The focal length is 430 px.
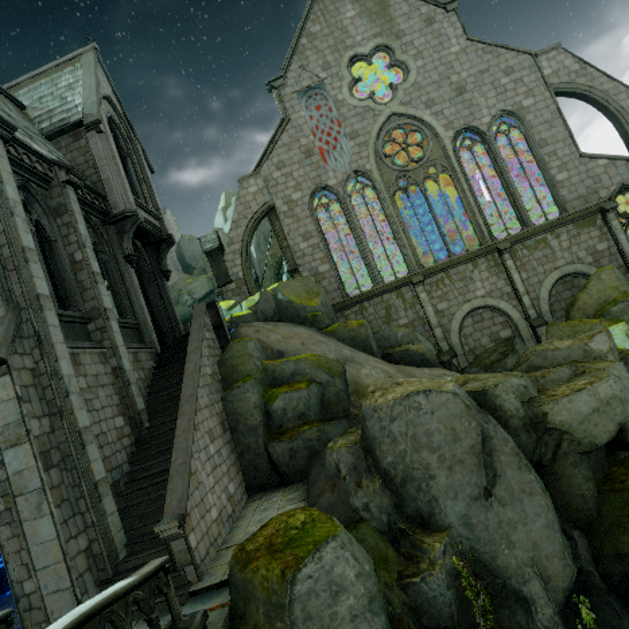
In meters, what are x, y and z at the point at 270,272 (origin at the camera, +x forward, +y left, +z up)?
(37.51, 4.02, 3.64)

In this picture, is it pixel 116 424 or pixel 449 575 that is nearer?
pixel 449 575

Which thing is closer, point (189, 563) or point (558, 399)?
point (189, 563)

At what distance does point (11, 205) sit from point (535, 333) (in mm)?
24104

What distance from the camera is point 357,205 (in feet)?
184

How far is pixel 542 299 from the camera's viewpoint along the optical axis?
24.4 metres

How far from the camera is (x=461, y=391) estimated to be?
10362mm

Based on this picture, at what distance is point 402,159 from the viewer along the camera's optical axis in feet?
140

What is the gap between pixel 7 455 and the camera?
8.73 meters

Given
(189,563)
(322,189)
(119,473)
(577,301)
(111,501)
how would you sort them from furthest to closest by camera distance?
1. (322,189)
2. (577,301)
3. (119,473)
4. (111,501)
5. (189,563)

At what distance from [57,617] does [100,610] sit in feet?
15.4

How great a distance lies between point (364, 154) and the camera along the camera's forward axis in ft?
84.9

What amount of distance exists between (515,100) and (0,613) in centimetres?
3053

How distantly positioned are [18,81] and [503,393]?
24899 mm

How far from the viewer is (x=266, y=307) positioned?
20.7 metres

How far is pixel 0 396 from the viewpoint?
348 inches

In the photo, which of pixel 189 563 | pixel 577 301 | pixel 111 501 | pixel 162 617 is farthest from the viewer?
pixel 577 301

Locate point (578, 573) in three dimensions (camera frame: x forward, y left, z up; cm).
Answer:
(981, -566, -560)

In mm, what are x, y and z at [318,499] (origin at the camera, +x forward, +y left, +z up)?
(10399, -60, -4451)

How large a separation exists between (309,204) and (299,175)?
1894mm

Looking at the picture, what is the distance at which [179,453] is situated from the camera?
10.5 metres

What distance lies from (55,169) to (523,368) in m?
16.4

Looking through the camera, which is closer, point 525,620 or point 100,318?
point 525,620
